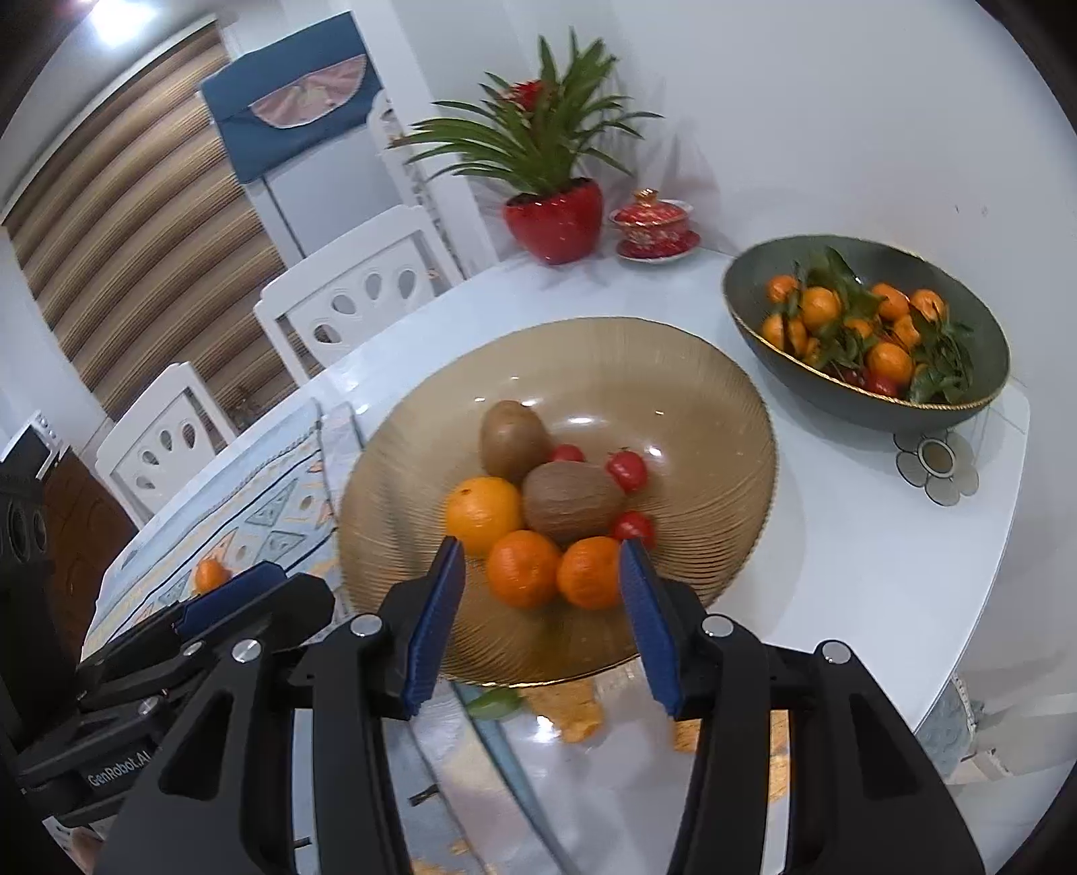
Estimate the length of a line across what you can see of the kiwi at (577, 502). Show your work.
True size ≈ 6.2 cm
Edges: (523, 502), (625, 502)
Apparent size = 625 - 523 = 102 px
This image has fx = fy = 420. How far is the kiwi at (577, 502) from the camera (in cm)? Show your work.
Depth = focal length × true size / apparent size = 420 × 6.2 / 102 = 25.5 cm
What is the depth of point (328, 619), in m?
0.111
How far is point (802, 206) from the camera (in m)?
0.351
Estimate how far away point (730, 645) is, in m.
0.069
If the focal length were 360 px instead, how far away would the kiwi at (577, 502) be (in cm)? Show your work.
Depth = focal length × true size / apparent size = 360 × 6.2 / 102 = 21.9 cm
